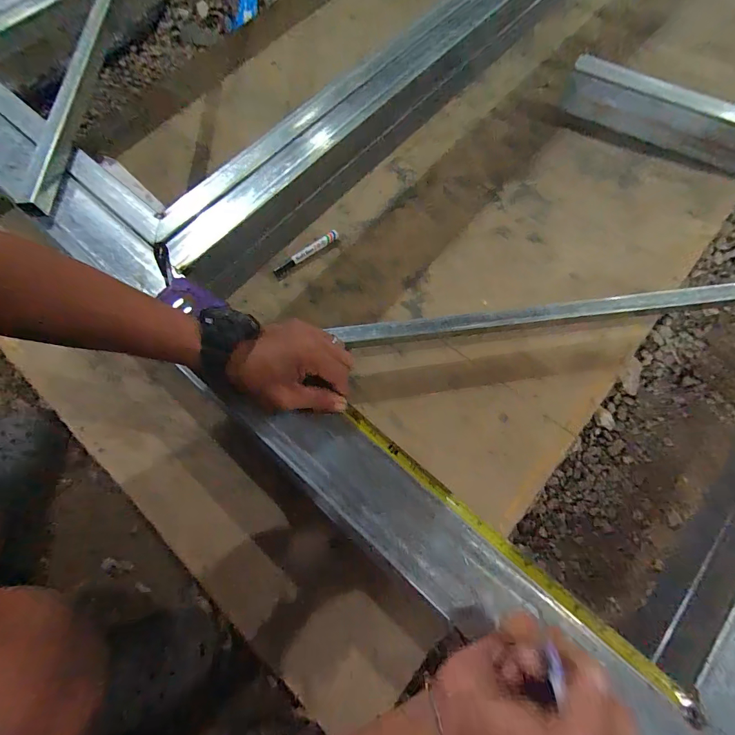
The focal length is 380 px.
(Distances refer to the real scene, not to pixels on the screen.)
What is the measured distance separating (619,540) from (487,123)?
0.788m

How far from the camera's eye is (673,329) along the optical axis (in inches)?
24.42

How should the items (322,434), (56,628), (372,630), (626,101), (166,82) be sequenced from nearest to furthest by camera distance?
1. (56,628)
2. (322,434)
3. (372,630)
4. (626,101)
5. (166,82)

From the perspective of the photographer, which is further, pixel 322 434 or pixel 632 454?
pixel 632 454

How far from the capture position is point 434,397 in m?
0.583

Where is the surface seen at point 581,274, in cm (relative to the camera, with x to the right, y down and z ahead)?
(36.9, -16.0, 65.1)

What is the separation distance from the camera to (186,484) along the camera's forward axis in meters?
0.562

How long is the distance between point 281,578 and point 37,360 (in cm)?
54.5

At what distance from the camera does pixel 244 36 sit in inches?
35.97

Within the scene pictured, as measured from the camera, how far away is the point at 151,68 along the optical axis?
0.963m

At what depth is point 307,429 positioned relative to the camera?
0.382m

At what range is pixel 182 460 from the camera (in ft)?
1.893

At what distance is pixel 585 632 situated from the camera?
0.318 meters

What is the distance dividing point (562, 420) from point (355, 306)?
1.214 feet

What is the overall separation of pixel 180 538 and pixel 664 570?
662mm

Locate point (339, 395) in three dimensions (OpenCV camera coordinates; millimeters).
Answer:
(-29, 29, 385)

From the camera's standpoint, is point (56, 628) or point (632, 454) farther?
point (632, 454)

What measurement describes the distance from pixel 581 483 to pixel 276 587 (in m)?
0.451

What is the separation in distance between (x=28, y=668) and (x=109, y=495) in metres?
0.477

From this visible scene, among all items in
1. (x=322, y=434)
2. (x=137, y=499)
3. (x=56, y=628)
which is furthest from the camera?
(x=137, y=499)

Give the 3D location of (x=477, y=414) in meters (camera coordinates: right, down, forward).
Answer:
(0.165, 0.071, 0.568)

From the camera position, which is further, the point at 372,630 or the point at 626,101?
the point at 626,101

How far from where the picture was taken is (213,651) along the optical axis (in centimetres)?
48.1
